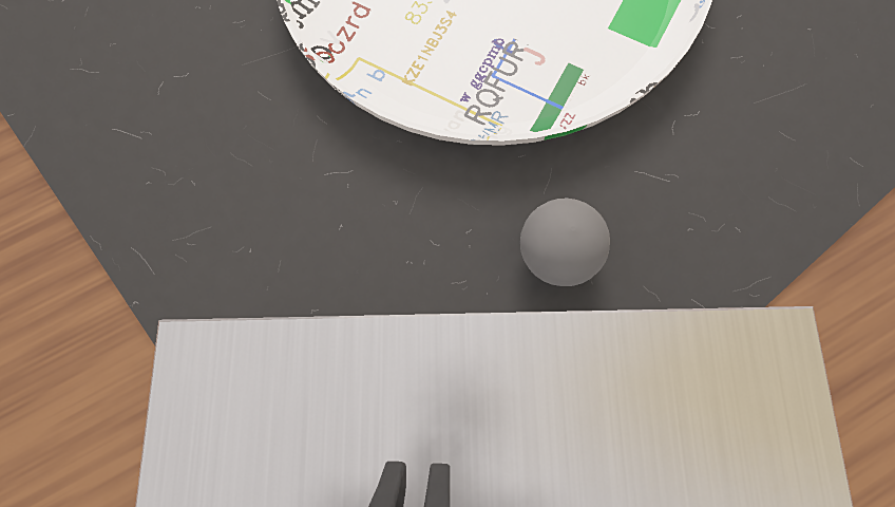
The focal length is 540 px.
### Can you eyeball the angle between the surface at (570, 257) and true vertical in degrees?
55

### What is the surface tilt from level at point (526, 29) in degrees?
0

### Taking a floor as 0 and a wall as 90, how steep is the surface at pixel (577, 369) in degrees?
0

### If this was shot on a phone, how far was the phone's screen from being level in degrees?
16

